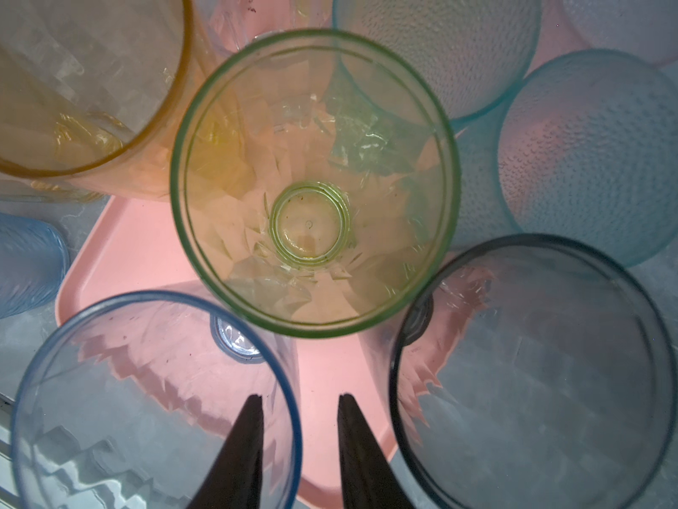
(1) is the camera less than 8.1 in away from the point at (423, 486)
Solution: Yes
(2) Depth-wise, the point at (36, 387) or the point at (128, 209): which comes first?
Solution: The point at (36, 387), it seems.
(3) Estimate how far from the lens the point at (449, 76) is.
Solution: I'd say 4.4 in.
